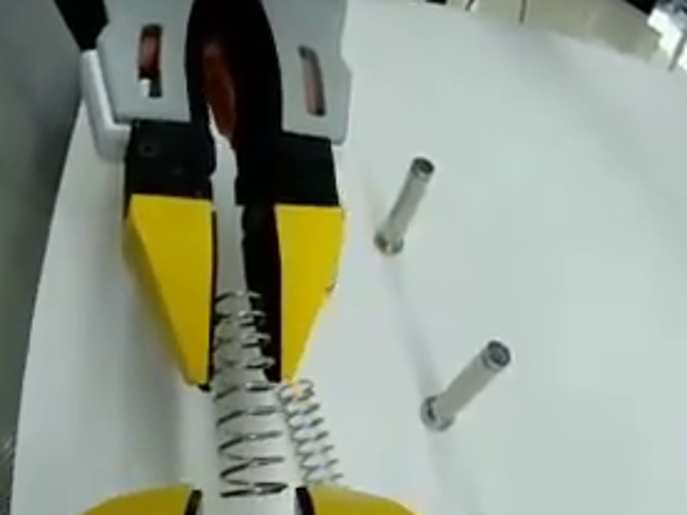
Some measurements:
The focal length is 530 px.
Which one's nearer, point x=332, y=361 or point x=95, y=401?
Point x=95, y=401
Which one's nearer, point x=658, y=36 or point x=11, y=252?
Point x=11, y=252
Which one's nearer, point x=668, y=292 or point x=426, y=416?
Point x=426, y=416
